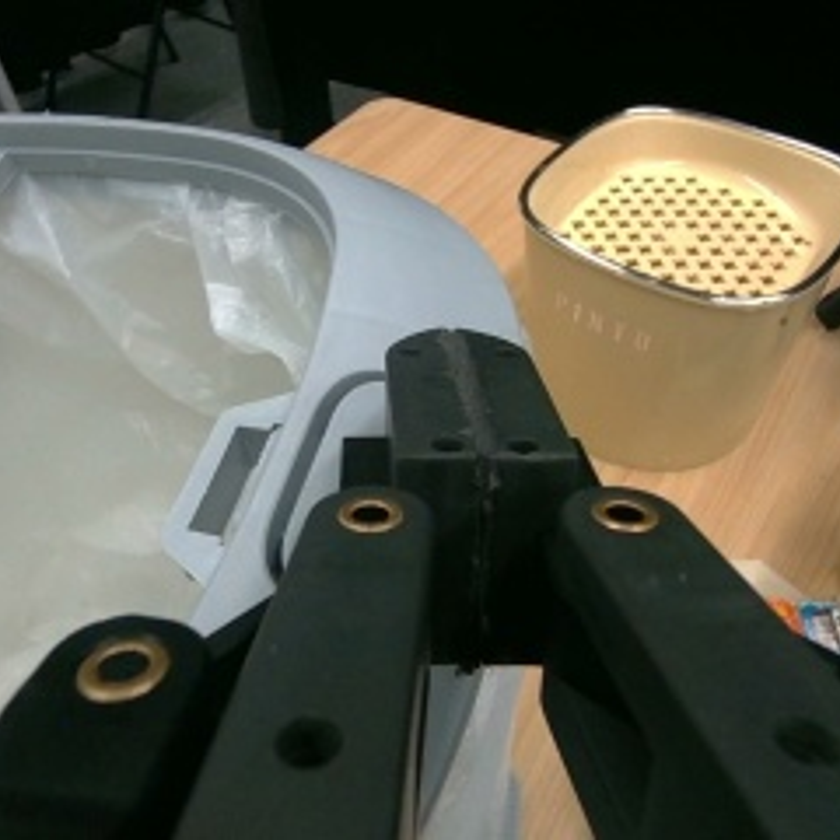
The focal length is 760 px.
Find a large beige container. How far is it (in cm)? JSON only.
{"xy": [694, 215], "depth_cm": 38.5}
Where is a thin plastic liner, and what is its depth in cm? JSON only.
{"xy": [148, 302], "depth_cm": 20.4}
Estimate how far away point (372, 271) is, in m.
0.137
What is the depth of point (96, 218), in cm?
19.2
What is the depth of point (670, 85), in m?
1.120
